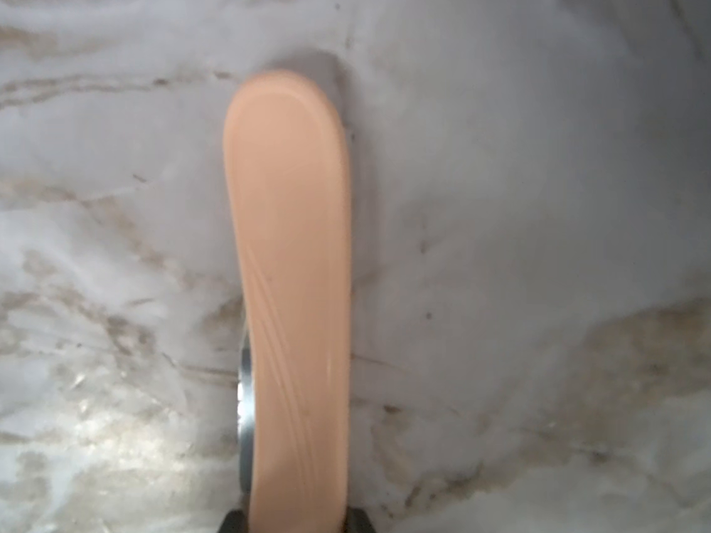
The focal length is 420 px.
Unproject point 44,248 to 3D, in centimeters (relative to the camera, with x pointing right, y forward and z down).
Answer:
(-6.4, 7.9, -0.3)

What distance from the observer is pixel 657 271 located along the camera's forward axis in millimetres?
95

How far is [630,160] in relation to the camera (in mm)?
91

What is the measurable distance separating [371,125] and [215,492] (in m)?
0.081

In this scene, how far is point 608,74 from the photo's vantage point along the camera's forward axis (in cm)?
8.9

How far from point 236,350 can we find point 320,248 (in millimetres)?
29

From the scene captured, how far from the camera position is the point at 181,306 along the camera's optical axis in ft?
0.276

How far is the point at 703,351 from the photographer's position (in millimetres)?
98

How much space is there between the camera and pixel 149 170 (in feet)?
0.263

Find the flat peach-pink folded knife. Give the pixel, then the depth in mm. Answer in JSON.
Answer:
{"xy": [290, 283], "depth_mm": 78}

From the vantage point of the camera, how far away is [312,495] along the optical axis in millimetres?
82

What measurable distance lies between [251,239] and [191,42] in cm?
3.7

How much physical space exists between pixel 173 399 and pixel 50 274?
1.39 inches

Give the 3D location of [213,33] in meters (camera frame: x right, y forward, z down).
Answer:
(-0.027, 0.079, -0.041)

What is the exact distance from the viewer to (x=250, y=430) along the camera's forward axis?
82mm
